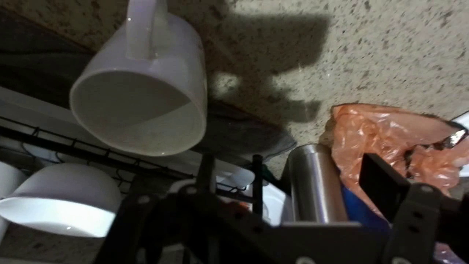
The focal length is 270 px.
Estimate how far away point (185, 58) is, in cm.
21.6
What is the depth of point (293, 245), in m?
0.075
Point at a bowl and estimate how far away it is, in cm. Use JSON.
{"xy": [62, 198], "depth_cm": 30.0}
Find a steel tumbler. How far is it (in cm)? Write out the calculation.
Position in the image: (317, 179)
Endpoints: (291, 190), (339, 180)
Span in pixels = sqrt((339 - 291)**2 + (190 - 180)**2) = 49 px
Actual span ~ 7.1 cm
Distance from the camera = focal length * actual span / span in pixels = 270 * 7.1 / 49 = 39.1 cm
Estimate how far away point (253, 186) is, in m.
0.415
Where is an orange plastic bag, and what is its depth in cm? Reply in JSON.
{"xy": [388, 125], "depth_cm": 34.5}
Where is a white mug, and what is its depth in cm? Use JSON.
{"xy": [165, 55], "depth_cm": 20.1}
